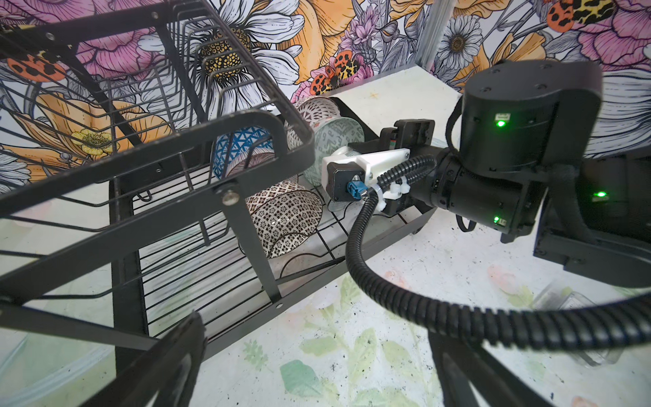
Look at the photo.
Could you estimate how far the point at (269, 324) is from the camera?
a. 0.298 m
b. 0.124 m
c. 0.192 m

a. 0.298 m

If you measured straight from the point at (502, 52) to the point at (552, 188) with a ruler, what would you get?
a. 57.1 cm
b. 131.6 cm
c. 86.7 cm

a. 57.1 cm

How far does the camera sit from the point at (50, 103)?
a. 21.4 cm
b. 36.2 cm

b. 36.2 cm

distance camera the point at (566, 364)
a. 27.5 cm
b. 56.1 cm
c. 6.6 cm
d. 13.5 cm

a. 27.5 cm

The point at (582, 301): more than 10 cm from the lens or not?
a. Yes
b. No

a. Yes

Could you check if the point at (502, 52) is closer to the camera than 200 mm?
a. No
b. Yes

a. No

